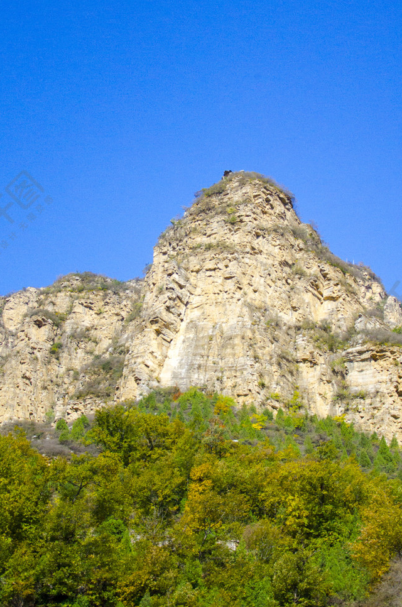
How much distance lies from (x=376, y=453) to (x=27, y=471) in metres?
26.1

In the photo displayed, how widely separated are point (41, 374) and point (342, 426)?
109 ft

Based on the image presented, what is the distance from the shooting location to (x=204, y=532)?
1282 inches

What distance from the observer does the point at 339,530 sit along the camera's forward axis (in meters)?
33.3

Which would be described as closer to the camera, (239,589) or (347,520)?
(239,589)

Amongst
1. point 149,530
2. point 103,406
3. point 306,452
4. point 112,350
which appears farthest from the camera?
point 112,350

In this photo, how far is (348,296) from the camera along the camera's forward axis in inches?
2850

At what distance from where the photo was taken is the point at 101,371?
6854 cm

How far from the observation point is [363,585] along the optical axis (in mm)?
27017

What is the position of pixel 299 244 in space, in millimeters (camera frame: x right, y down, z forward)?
(10450, -6266, 74967)

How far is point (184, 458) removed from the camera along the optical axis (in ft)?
132

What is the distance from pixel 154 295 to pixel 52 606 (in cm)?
4308

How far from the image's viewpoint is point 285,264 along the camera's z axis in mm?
70111

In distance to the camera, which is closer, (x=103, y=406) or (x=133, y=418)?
(x=133, y=418)

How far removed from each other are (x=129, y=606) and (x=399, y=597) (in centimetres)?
1018

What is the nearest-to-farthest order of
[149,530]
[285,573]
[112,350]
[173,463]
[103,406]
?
[285,573] < [149,530] < [173,463] < [103,406] < [112,350]

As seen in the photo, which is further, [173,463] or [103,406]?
[103,406]

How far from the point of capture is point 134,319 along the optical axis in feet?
234

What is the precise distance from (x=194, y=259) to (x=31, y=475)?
117ft

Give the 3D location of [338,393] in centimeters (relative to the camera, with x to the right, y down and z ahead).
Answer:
(1200, 782, 6251)

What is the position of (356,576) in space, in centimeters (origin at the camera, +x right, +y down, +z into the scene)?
(592, 1037, 2775)

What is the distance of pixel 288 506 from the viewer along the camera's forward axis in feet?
113

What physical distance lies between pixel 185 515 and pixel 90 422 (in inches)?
1056
